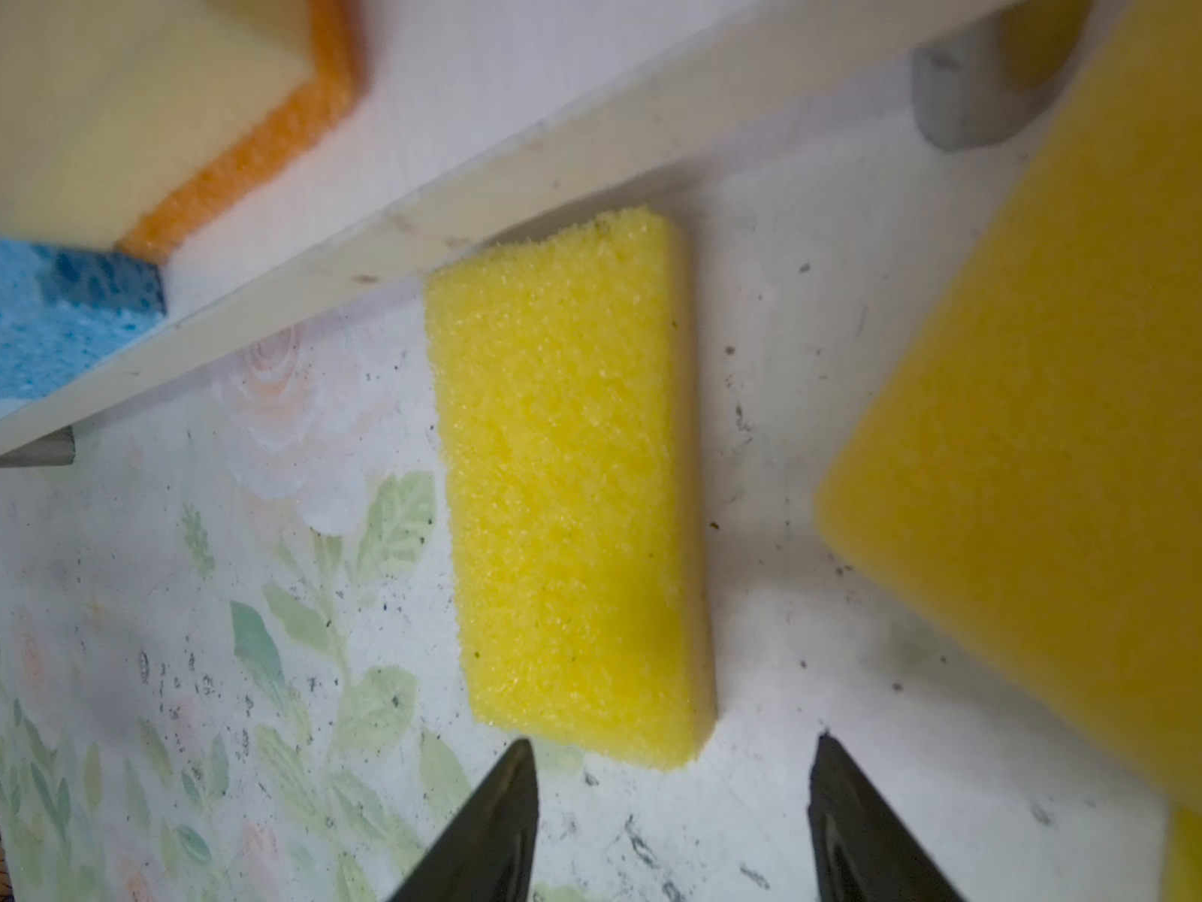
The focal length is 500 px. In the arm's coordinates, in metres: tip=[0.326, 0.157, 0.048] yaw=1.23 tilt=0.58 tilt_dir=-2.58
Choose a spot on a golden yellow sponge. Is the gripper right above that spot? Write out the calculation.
Golden yellow sponge: at (560, 324)
Where the gripper would land: (722, 691)
Offset right in the image ≈ -0.038 m
Offset up in the image ≈ 0.080 m
Image right, in the arm's axes = (cos(yaw), sin(yaw)) = (cos(1.23), sin(1.23)) = (0.334, 0.942)
Image up, in the arm's axes = (-sin(yaw), cos(yaw)) = (-0.942, 0.334)
Move = offset right × image right + offset up × image up = -0.038 × (0.334, 0.942) + 0.080 × (-0.942, 0.334) = (-0.088, -0.009) m
Target = tip + move = (0.326, 0.157) + (-0.088, -0.009) = (0.238, 0.148) m
Length of the move = √((-0.088)² + (-0.009)²) = 0.088 m
Lined up (within 0.02 m)? 0.088 ≥ 0.02, so no
